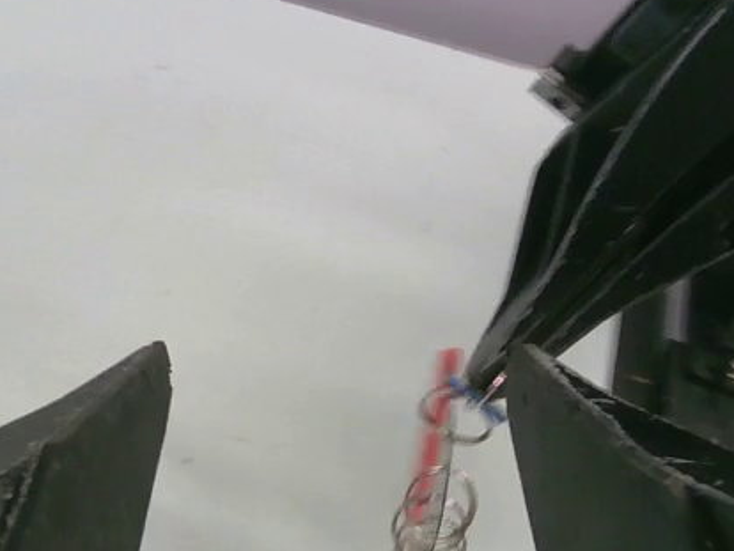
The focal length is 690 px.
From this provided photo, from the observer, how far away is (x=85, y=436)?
95 millimetres

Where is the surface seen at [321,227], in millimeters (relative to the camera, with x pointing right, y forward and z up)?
(-37, 570, 39)

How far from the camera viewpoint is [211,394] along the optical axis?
1.521ft

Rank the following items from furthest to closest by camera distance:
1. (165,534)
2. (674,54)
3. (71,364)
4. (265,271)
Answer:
(265,271)
(71,364)
(165,534)
(674,54)

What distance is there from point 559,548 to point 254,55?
2.227 feet

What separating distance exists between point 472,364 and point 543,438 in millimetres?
97

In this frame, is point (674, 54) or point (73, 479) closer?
point (73, 479)

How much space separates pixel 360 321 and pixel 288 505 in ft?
0.489

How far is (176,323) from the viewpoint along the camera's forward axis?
1.626 ft

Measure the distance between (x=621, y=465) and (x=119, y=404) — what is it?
0.074 m

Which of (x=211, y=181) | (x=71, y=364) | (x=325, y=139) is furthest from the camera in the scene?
(x=325, y=139)

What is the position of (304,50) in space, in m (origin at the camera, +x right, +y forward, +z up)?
(-0.067, 0.727, 0.237)

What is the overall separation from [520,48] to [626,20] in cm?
66.0

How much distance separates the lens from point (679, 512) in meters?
0.069

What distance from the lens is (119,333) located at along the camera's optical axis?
0.485m

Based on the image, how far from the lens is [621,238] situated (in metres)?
0.177

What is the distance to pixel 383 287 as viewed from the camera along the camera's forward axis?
0.538 m

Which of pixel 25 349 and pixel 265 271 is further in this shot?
pixel 265 271

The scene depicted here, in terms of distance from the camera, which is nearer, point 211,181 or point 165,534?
point 165,534

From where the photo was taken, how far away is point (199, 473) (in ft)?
1.402

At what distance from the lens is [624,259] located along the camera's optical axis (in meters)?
0.179

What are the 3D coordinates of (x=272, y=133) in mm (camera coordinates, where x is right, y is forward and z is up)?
(-88, 638, 131)

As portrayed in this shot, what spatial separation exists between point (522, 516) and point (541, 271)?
28.9 centimetres
